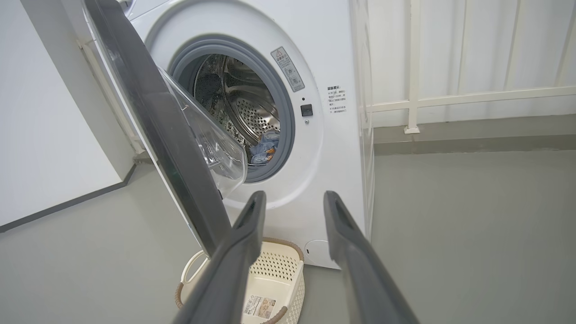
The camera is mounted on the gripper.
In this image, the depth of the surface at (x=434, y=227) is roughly 25.1 inches.
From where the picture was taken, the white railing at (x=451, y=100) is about 36.3 inches away.
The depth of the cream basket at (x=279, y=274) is 23.4 inches.
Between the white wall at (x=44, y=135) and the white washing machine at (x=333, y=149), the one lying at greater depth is the white wall.
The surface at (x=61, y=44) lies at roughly 50.7 inches from the camera.
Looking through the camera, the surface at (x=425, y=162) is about 38.4 inches away.
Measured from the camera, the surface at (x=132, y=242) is 35.9 inches away.
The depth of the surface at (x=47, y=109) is 48.7 inches.
